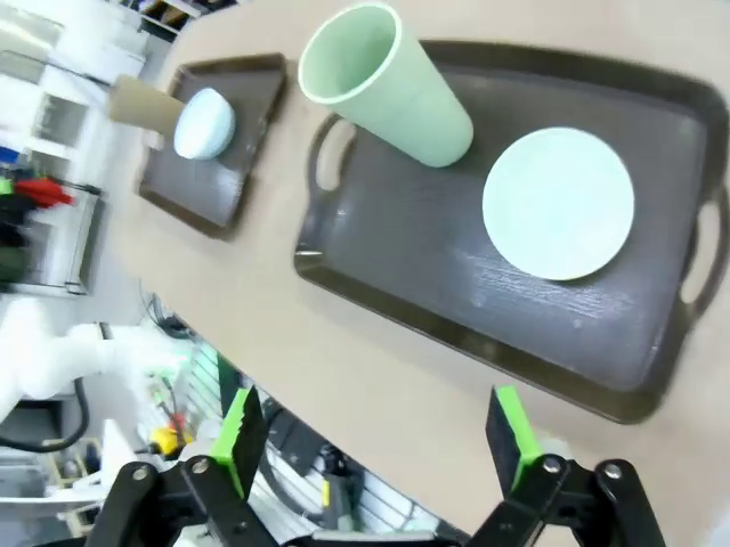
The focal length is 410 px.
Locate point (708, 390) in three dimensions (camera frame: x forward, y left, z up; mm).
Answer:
(235, -266, -86)

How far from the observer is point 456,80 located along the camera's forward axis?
1.277ft

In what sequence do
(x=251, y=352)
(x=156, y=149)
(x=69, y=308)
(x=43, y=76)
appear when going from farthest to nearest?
(x=69, y=308) → (x=43, y=76) → (x=156, y=149) → (x=251, y=352)

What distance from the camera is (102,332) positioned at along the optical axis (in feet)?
2.472

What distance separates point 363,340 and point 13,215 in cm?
403.1

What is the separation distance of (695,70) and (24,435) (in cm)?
526.9

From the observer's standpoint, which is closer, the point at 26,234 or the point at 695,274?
the point at 695,274

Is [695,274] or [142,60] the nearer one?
[695,274]

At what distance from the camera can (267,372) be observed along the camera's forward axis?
1.664 ft

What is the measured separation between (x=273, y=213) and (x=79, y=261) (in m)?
3.930

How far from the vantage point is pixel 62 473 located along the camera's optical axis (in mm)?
2323

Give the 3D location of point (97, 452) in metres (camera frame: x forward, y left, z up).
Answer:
(2.865, 2.353, -1.516)

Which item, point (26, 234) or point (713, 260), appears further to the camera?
point (26, 234)

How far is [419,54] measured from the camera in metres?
0.255

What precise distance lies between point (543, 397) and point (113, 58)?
4.319 metres

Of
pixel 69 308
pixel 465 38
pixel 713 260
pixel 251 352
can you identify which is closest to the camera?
pixel 713 260

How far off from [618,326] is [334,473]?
1.454ft

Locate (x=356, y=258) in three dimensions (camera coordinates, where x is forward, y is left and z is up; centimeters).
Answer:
(43.8, 1.1, 2.3)

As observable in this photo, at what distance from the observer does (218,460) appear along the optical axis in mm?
98

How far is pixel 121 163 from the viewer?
3.129 m

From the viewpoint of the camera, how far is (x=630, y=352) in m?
0.276

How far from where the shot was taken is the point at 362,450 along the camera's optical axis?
1.356 feet

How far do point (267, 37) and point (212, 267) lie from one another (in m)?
0.393
